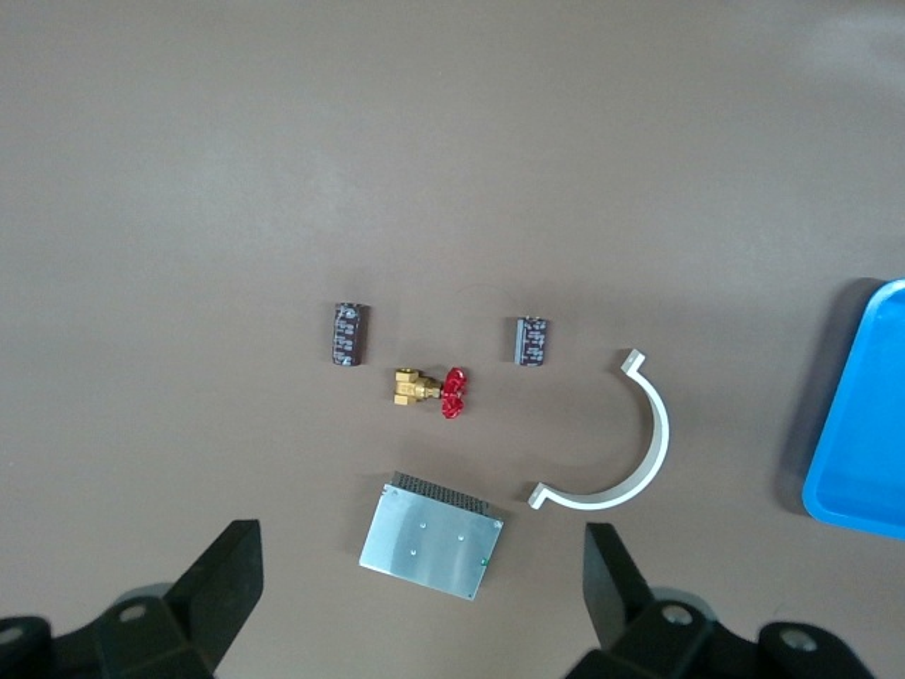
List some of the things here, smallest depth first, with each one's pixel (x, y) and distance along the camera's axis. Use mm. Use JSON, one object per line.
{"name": "brass valve", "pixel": [412, 386], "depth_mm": 562}
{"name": "silver metal box", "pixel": [422, 532], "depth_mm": 572}
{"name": "blue plastic tray", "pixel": [856, 477], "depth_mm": 592}

